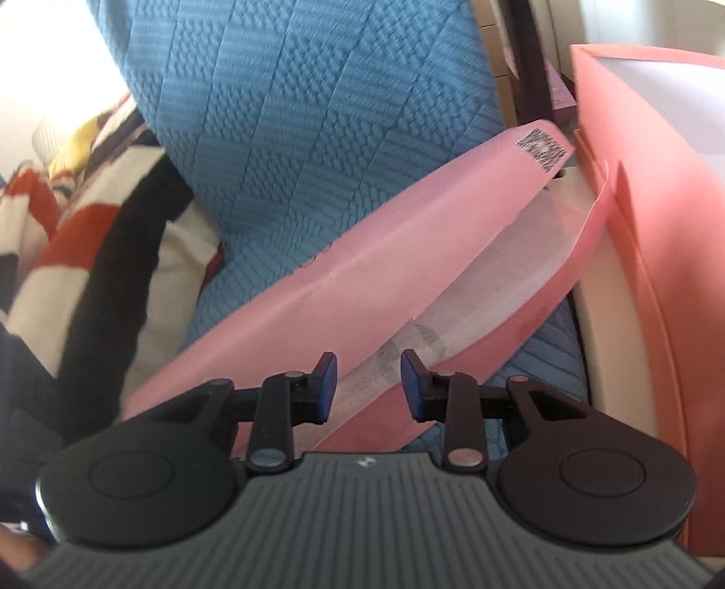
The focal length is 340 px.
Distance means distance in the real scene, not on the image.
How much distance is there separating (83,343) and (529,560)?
0.347m

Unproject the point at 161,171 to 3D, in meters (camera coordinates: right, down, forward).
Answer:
(-0.245, -0.142, 0.326)

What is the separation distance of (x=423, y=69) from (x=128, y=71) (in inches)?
12.61

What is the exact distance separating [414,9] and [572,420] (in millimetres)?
289

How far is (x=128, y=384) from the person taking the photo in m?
0.267

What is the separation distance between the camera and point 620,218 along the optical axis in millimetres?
201

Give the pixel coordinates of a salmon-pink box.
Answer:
(656, 226)

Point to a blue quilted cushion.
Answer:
(295,135)

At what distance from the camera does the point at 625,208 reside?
0.189 meters

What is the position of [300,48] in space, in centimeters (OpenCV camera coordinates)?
(-6.0, -21.0, 23.2)

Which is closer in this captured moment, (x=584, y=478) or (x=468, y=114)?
(x=584, y=478)

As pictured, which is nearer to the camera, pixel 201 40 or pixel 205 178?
pixel 201 40

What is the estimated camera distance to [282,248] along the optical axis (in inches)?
13.15

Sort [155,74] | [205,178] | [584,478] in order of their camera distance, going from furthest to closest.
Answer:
[205,178], [155,74], [584,478]

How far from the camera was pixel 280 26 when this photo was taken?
0.709ft

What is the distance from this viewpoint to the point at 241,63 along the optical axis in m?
0.243

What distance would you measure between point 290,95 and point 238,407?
28.1 cm

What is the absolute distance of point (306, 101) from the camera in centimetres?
27.0

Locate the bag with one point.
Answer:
(362, 290)

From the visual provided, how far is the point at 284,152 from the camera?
313 millimetres
